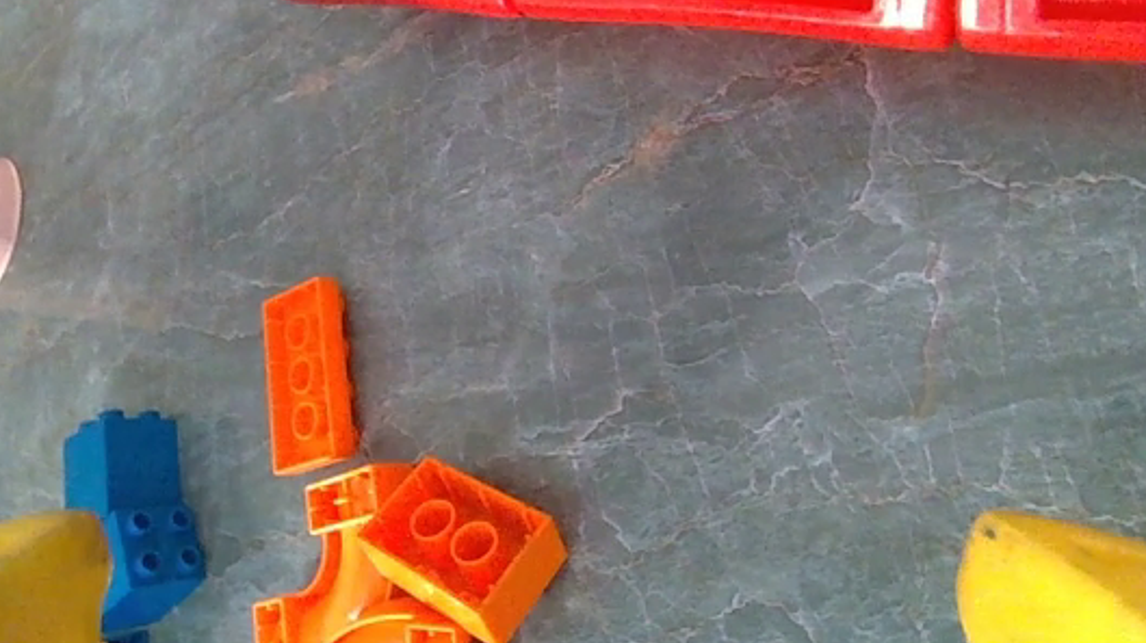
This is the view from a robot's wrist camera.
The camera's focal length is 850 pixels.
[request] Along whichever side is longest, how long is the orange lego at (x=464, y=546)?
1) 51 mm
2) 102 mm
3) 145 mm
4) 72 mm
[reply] 1) 51 mm
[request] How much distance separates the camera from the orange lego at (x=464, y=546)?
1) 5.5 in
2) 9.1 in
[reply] 2) 9.1 in
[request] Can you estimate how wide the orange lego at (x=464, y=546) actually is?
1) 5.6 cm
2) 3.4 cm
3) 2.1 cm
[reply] 2) 3.4 cm
